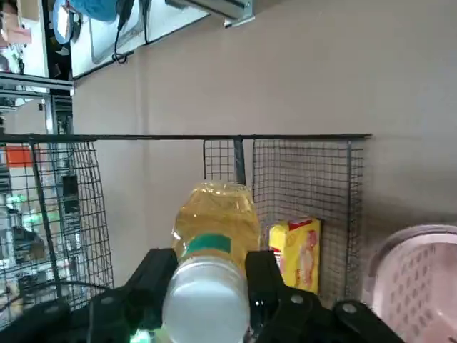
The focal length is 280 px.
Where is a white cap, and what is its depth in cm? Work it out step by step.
Position in the image: (207, 299)
Endpoints: (165, 299), (248, 299)
Apparent span = 248 - 165 = 83 px
Actual span: about 3.3 cm
Distance = focal length * actual span / apparent span = 280 * 3.3 / 83 = 11.1 cm
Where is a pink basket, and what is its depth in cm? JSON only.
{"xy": [410, 287], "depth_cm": 30.6}
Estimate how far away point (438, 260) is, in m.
0.35
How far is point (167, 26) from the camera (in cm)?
75.2
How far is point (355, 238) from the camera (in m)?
0.43
